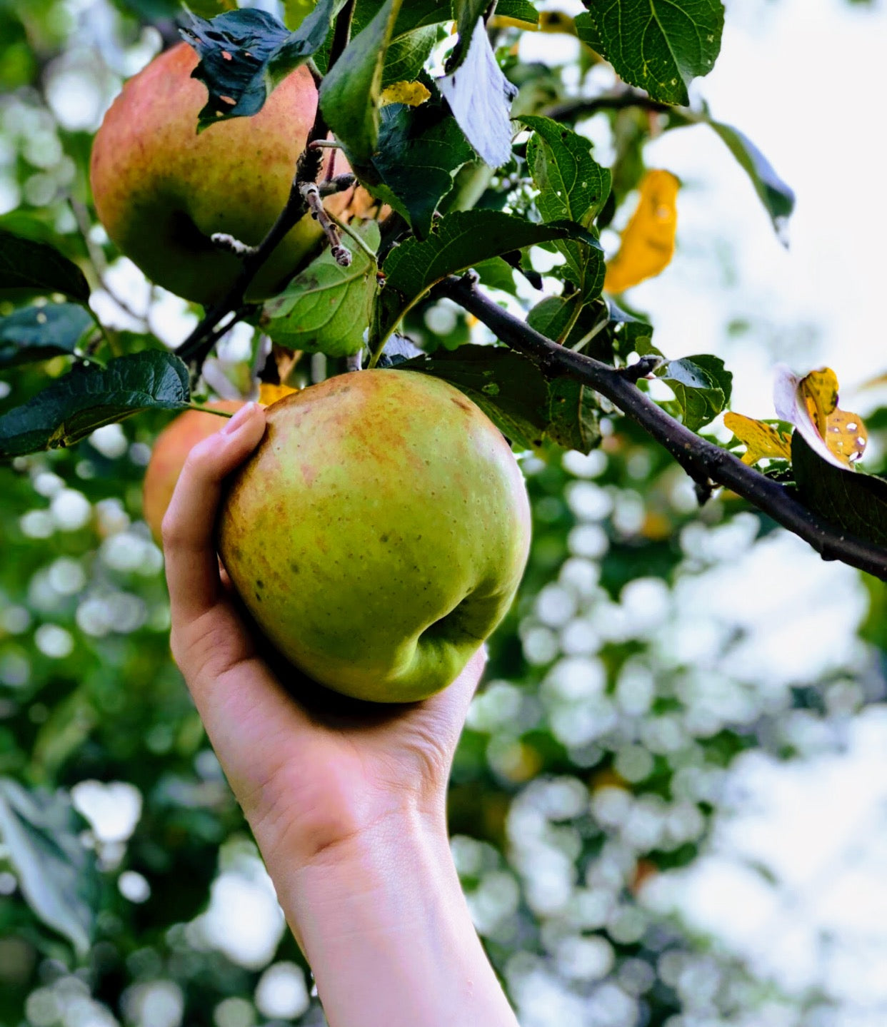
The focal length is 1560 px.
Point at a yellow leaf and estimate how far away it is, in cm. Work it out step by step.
Pixel: (646, 234)
Opposite edges: (622, 292), (670, 173)
Apparent size = sqrt((670 - 622)^2 + (292 - 173)^2) = 128 px
Actual size: about 4.7 cm
Depth = focal length * actual size / apparent size = 1560 * 4.7 / 128 = 57.3 cm
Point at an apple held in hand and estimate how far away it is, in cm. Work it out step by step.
Pixel: (376, 531)
Opposite edges: (373, 701), (379, 371)
Apparent size = sqrt((379 - 373)^2 + (701 - 371)^2) = 330 px
Actual size: about 8.6 cm
Depth = focal length * actual size / apparent size = 1560 * 8.6 / 330 = 40.7 cm
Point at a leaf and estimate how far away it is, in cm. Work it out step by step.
Pixel: (460, 252)
Opposite edges: (386, 278), (580, 225)
Apparent size = sqrt((580 - 386)^2 + (278 - 225)^2) = 201 px
Actual size: about 5.1 cm
Depth = focal length * actual size / apparent size = 1560 * 5.1 / 201 = 39.6 cm
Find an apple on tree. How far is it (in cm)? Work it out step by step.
Pixel: (206, 180)
Opposite edges: (103, 123), (321, 243)
Apparent size = sqrt((321 - 103)^2 + (243 - 123)^2) = 249 px
Actual size: about 7.6 cm
Depth = focal length * actual size / apparent size = 1560 * 7.6 / 249 = 47.6 cm
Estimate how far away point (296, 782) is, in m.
0.460
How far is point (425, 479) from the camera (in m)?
0.399
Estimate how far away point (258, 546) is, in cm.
40.9
